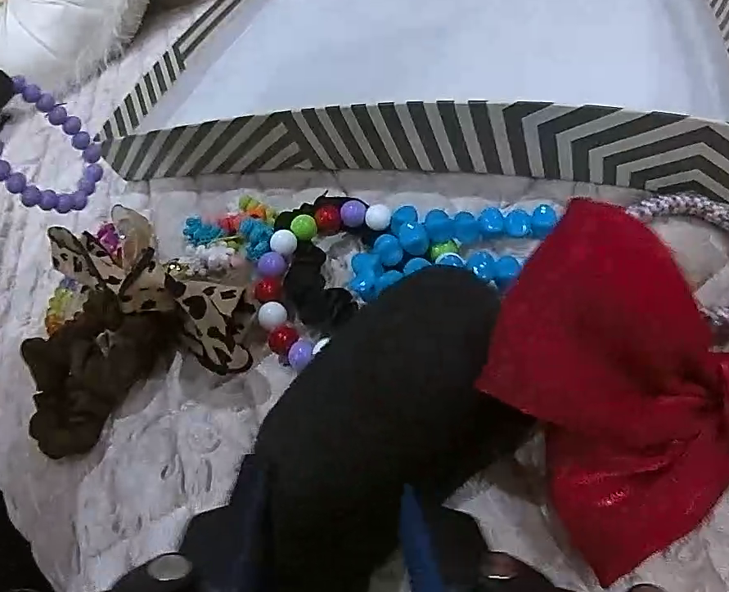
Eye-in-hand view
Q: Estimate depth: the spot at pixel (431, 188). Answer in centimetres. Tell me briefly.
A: I'd say 19.2 centimetres.
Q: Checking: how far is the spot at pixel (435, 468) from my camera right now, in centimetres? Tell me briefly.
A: Looks like 10.8 centimetres.
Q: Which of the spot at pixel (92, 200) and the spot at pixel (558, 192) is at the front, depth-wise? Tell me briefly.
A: The spot at pixel (558, 192), I think.
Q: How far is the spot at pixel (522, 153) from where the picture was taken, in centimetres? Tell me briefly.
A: 16.8 centimetres or so.
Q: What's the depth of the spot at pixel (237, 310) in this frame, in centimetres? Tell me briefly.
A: 15.9 centimetres.
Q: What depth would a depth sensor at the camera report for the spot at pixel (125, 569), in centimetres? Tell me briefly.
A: I'd say 14.4 centimetres.
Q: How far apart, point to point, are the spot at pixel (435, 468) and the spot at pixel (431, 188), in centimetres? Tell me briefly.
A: Straight line: 11.7 centimetres.
